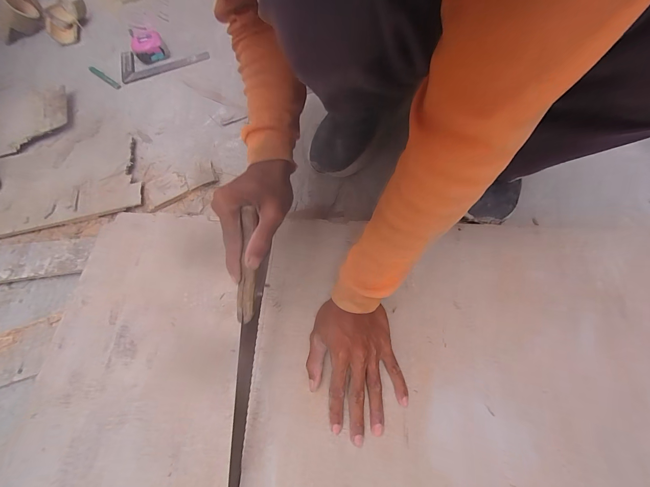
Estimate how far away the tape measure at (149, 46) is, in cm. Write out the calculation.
Opposite edges: (131, 50), (168, 50)
True size across the view ≈ 9.4 cm
Apparent size = 168 − 131 = 37 px
Focal length ≈ 290 px
Distance = focal length × true size / apparent size = 290 × 9.4 / 37 = 73.7 cm
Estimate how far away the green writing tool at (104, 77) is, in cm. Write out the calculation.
Opposite edges: (89, 66), (120, 88)
True size across the view ≈ 9.5 cm
Apparent size = √((120 − 89)² + (88 − 66)²) = 38 px
Distance = focal length × true size / apparent size = 290 × 9.5 / 38 = 72.5 cm
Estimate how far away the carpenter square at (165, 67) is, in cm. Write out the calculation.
Opposite edges: (120, 58), (209, 58)
True size across the view ≈ 22.4 cm
Apparent size = 209 − 120 = 89 px
Distance = focal length × true size / apparent size = 290 × 22.4 / 89 = 73.0 cm
